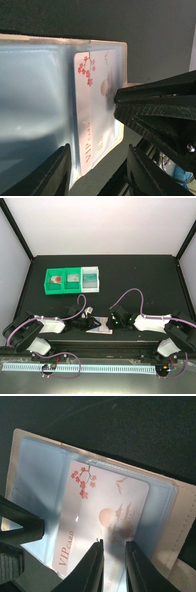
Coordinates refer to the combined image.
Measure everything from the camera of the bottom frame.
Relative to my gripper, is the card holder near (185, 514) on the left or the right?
Right, as far as I can tell.
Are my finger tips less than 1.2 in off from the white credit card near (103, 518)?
Yes
